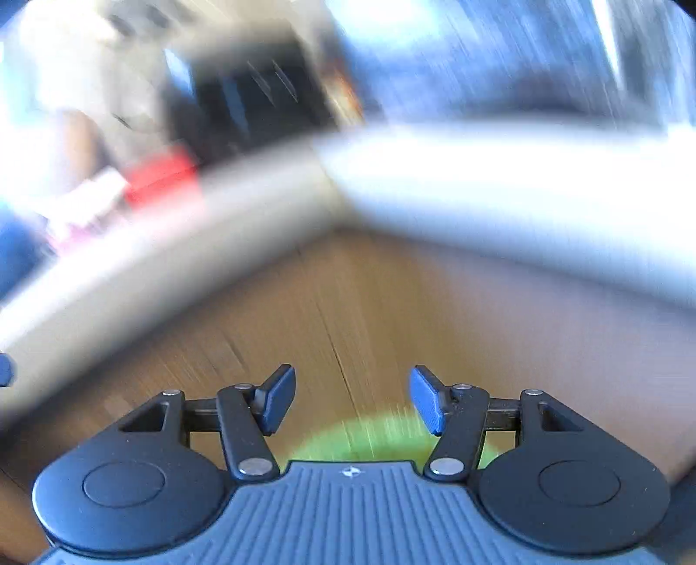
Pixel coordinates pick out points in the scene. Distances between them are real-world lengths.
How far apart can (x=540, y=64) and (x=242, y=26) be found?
1.686 ft

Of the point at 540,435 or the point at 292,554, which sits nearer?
the point at 292,554

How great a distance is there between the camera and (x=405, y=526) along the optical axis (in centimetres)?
4.0

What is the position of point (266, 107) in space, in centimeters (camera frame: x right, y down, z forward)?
(-13.9, -29.4, 43.8)

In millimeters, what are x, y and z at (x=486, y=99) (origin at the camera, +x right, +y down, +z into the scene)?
(166, -241, 326)

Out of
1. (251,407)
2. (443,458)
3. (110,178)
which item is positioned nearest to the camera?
(443,458)

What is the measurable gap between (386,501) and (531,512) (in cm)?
2.5

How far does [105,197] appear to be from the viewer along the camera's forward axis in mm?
391

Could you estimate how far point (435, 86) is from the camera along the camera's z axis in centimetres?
35.4

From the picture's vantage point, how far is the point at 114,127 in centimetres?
45.2

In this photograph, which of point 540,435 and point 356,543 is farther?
point 540,435

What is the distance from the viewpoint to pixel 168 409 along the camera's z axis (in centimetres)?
7.2

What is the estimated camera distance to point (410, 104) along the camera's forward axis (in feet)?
1.287

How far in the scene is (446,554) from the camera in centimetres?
3.3

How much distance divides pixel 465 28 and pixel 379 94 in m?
0.169

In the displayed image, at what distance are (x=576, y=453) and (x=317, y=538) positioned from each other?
0.054 metres

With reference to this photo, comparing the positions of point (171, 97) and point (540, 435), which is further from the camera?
point (171, 97)

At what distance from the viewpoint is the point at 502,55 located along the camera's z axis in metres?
0.287

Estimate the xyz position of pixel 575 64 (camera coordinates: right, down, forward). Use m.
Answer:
(0.258, -0.266, 0.234)

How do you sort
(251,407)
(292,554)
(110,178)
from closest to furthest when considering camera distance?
(292,554)
(251,407)
(110,178)

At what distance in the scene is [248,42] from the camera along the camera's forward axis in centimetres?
42.3

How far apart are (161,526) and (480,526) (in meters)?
0.050

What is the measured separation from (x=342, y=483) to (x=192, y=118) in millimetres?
605
